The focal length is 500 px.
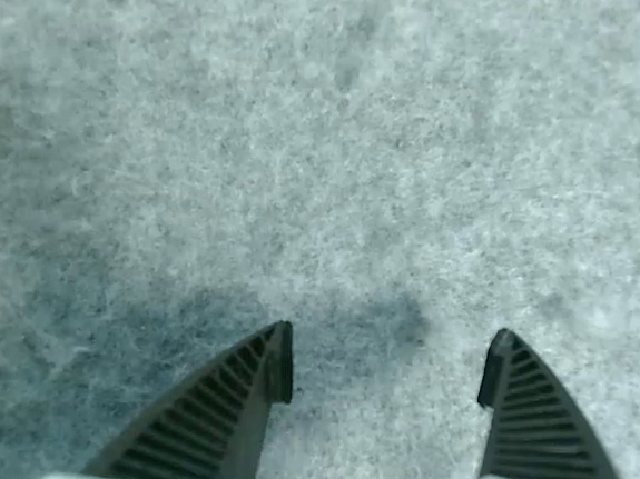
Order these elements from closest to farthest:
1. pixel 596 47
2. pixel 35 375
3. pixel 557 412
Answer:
1. pixel 557 412
2. pixel 35 375
3. pixel 596 47

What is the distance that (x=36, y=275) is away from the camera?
14.4cm

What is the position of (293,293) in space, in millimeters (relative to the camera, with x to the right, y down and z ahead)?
(-8, 16, 145)

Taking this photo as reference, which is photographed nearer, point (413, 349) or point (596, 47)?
point (413, 349)

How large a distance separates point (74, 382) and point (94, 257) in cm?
3.5

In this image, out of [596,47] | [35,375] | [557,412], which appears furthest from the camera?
[596,47]

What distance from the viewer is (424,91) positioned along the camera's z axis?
0.159 meters

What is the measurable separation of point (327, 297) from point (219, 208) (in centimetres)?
4.1

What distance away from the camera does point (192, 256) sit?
0.479 ft

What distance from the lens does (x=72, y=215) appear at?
14.8 cm

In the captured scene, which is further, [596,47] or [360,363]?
[596,47]

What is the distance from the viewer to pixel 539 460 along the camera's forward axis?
8.3 centimetres

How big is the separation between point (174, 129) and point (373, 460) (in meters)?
0.112

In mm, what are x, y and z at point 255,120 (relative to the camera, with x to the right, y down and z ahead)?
(-20, -37, 155)

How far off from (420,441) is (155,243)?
0.306ft

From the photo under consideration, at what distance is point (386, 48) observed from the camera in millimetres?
162

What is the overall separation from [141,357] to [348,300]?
0.197ft

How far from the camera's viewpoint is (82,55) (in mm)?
159

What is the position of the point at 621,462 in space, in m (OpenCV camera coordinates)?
(0.083, 0.061, 0.137)

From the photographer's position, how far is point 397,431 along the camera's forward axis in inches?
5.41

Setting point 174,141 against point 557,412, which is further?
point 174,141

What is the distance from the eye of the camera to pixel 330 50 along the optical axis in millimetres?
161

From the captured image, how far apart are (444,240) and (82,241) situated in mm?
106
